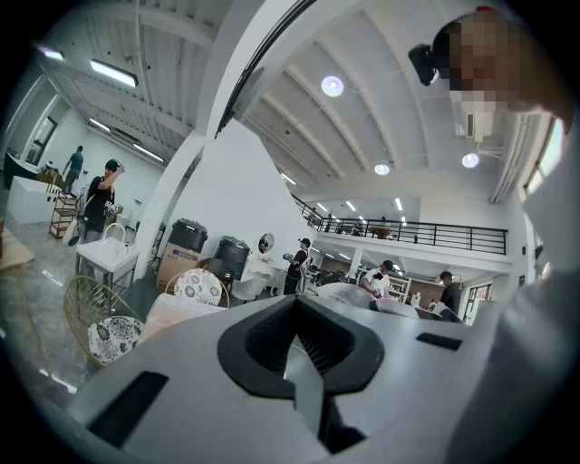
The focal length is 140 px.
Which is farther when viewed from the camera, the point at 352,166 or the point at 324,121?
the point at 352,166

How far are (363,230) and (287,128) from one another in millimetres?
5266

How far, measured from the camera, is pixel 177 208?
2118mm

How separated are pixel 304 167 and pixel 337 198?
2.285 meters

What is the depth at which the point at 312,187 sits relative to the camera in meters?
7.744

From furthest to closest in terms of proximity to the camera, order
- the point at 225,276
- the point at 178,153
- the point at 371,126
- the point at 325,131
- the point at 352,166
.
the point at 352,166
the point at 325,131
the point at 371,126
the point at 225,276
the point at 178,153

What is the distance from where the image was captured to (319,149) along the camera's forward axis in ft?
17.290

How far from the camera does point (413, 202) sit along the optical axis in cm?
493.2

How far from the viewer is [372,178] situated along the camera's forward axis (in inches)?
215.26

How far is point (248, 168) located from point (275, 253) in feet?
7.328

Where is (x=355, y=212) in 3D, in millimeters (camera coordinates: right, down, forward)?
(3670, -1065, 7507)

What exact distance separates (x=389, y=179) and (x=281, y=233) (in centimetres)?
509.1

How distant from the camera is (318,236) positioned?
21.069 feet

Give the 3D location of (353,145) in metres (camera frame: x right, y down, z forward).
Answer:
(2.401, -3.347, 4.593)

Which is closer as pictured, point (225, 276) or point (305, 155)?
point (225, 276)

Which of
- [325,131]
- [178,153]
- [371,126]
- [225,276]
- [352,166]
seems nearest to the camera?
[178,153]

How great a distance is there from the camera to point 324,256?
7518mm

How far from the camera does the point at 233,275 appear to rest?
6.769 feet

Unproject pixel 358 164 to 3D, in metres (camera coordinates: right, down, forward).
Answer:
(3.039, -3.065, 5.607)

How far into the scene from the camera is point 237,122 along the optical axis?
2611 millimetres

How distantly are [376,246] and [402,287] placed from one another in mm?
1699

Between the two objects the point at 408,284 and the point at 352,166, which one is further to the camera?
the point at 352,166

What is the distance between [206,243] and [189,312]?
2.202 metres
